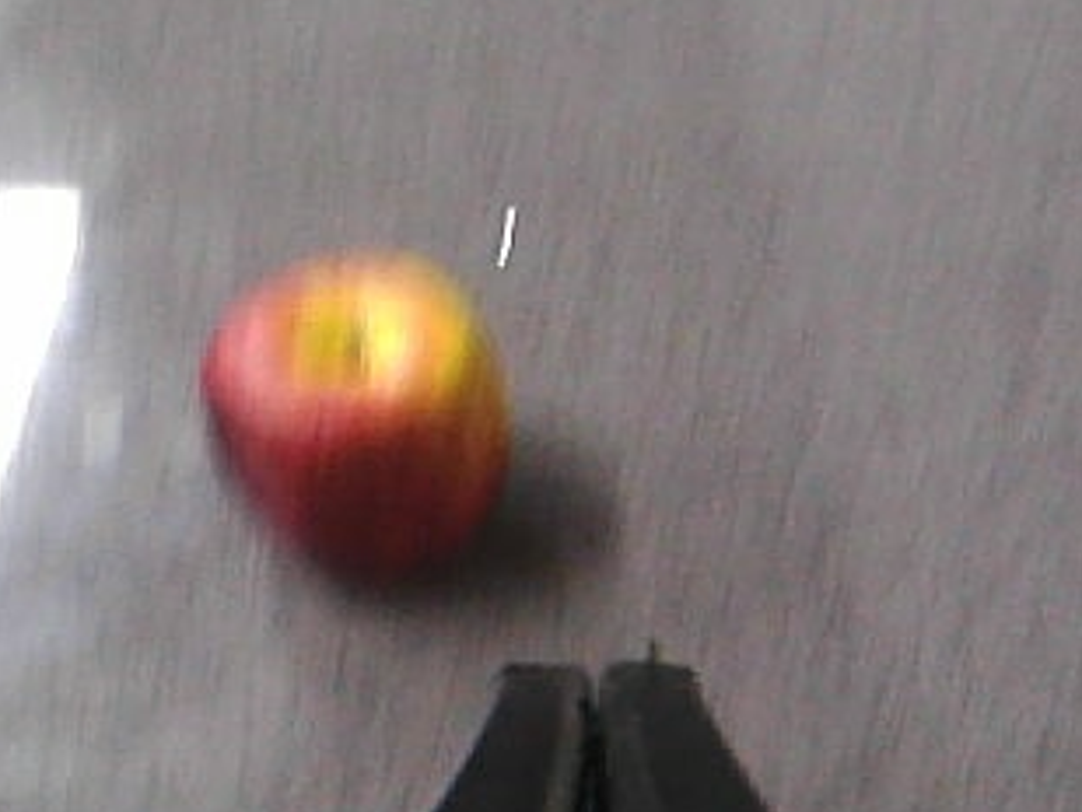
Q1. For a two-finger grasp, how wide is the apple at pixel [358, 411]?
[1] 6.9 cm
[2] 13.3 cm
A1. 1

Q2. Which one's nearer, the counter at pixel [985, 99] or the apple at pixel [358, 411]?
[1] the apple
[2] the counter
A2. 1

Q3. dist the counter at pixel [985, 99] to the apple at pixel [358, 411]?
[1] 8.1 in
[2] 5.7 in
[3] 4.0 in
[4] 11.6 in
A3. 4

